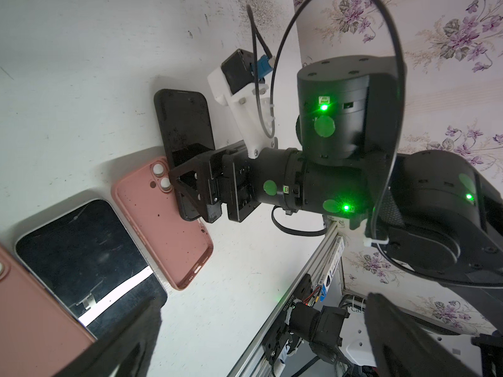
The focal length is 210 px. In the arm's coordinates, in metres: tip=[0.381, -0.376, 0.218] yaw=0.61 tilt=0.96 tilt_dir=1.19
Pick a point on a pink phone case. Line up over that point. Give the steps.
Pink phone case: pixel (178, 242)
Spot straight below the gripper: (120, 236)
Offset right in the picture: about 0.068 m
Offset up in the picture: about -0.021 m
Picture right, in the arm's axes = (cos(yaw), sin(yaw)) = (cos(0.61), sin(0.61)) = (0.820, 0.573)
Picture up, in the arm's axes = (-sin(yaw), cos(yaw)) = (-0.573, 0.820)
Move = offset right * picture right + offset up * picture up = 0.068 * (0.820, 0.573) + (-0.021) * (-0.573, 0.820) = (0.068, 0.022) m
Goal = tip + move = (0.381, -0.376) + (0.068, 0.022) = (0.449, -0.354) m
Length of the move = sqrt(0.068^2 + 0.022^2) = 0.071 m
Lined up before moving (within 0.02 m)? 0.071 >= 0.02, so no
